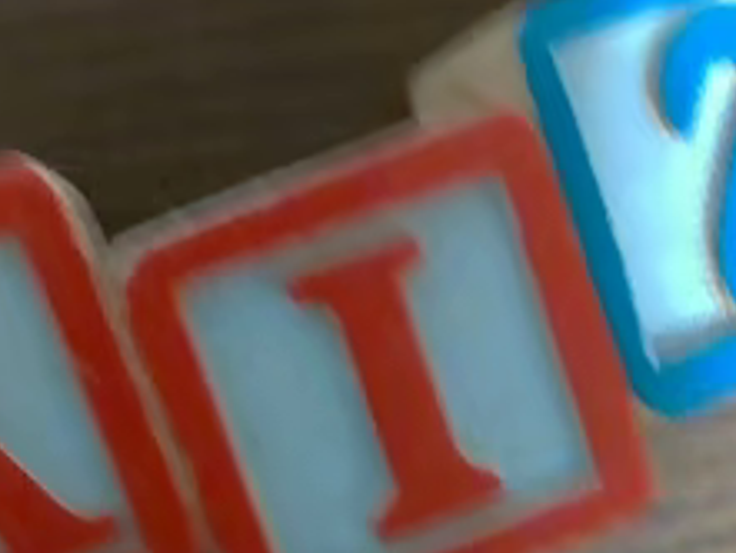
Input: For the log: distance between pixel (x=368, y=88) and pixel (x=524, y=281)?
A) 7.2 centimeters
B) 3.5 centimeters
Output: B
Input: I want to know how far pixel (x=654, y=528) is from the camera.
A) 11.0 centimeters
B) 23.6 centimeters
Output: A
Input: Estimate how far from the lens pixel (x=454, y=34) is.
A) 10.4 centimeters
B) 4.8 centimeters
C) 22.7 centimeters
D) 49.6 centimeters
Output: A
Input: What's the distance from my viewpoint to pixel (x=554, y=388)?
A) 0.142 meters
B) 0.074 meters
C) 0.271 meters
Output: B
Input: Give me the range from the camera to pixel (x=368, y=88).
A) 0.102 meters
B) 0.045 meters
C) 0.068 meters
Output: A
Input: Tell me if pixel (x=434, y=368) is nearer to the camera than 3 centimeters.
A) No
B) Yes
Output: A
